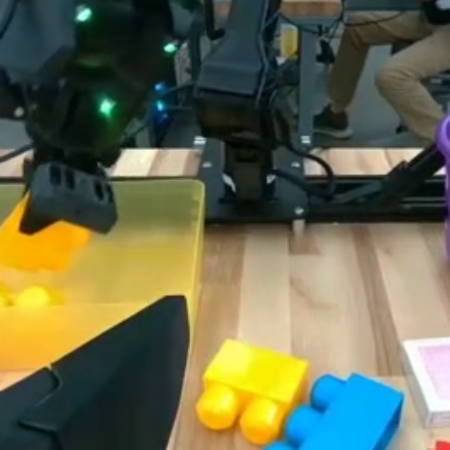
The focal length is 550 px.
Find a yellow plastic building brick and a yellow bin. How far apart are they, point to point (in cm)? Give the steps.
Yellow plastic building brick: pixel (254, 376), depth: about 36.7 cm
Yellow bin: pixel (138, 264), depth: about 52.2 cm
Gap across the image: about 13.8 cm
Depth gap = 52.2 - 36.7 = 15.5 cm
Total distance = sqrt(gap across the image^2 + depth gap^2) = sqrt(13.8^2 + 15.5^2) = 20.8 cm
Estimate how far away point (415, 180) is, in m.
0.566
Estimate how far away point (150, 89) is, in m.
0.372
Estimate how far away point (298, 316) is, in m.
0.465
